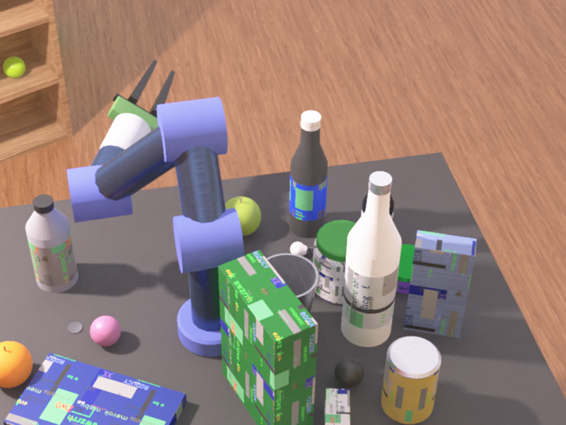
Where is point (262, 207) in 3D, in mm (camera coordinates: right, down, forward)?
(-35, -8, 1810)

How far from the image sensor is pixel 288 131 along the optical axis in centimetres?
314.1

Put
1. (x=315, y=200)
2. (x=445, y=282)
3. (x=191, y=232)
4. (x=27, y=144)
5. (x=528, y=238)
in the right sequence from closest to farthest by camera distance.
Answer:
(x=191, y=232) < (x=445, y=282) < (x=315, y=200) < (x=528, y=238) < (x=27, y=144)

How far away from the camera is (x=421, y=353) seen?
1.434 metres

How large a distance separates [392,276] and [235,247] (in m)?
0.230

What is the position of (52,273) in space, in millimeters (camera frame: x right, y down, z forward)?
(-357, 95, 1629)

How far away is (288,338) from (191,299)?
27.3 centimetres

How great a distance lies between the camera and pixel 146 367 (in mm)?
1549

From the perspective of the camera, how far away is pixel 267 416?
1.423 m

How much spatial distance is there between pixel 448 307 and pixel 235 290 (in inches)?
14.42

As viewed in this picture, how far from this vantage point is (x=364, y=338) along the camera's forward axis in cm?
157.2

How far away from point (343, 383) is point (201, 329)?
22.4cm

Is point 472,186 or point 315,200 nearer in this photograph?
point 315,200

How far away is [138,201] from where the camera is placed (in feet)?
5.965

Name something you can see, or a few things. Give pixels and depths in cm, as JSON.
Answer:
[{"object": "bottle", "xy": [371, 269], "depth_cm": 147.2}]

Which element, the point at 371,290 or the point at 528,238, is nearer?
the point at 371,290

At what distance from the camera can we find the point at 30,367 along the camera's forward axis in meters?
1.505

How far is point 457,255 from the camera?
148.5 centimetres
